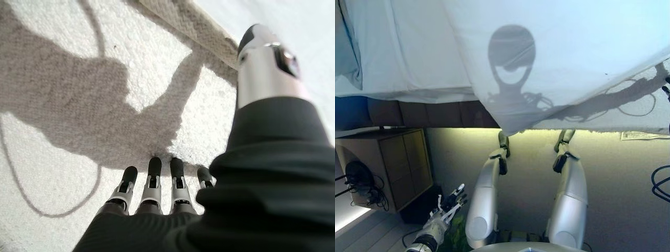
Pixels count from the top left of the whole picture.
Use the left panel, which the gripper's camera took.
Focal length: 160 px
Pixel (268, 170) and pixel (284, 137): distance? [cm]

Around 1.2 cm.

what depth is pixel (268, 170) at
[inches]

Around 2.0 in.

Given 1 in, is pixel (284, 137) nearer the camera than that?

No.

